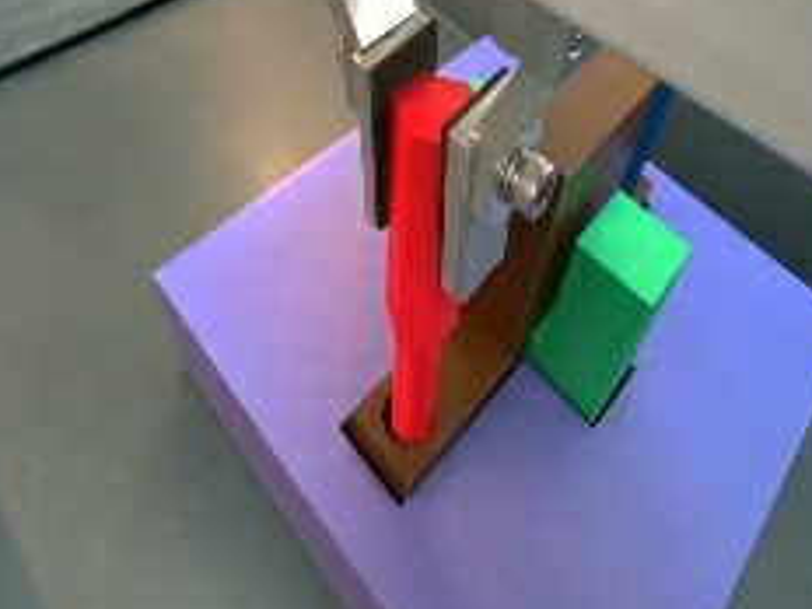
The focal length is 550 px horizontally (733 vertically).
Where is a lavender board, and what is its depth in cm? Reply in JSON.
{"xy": [547, 603], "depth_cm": 18.6}
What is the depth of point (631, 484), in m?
0.208
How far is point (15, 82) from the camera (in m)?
0.368
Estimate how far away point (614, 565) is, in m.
0.193
